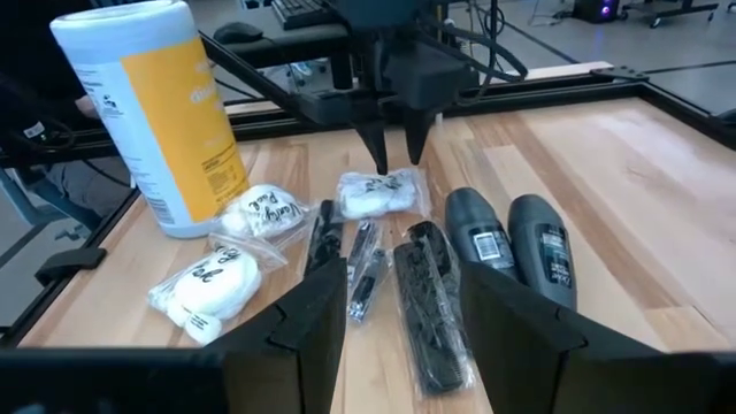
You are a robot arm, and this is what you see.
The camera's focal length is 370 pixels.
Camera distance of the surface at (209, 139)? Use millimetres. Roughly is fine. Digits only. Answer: 362
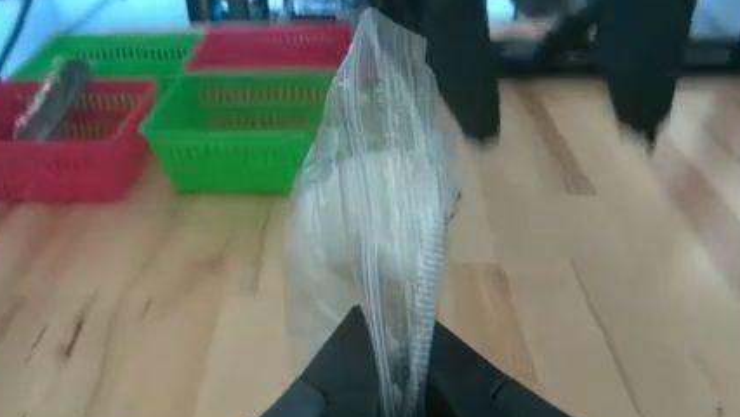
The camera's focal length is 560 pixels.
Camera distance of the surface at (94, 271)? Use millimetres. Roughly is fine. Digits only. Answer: 354
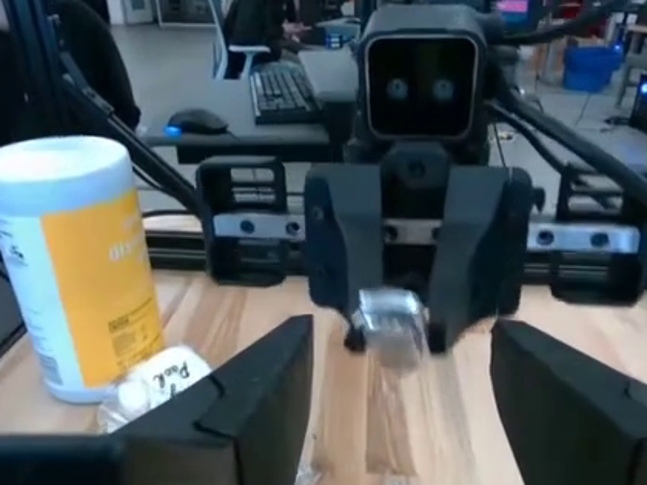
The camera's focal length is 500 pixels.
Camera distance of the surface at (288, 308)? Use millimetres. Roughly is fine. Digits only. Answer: 584
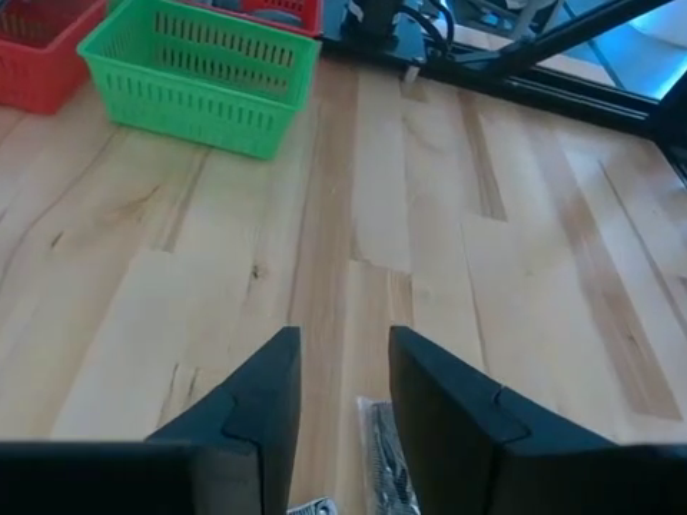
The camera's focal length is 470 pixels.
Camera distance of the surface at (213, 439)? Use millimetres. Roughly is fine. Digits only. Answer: 56
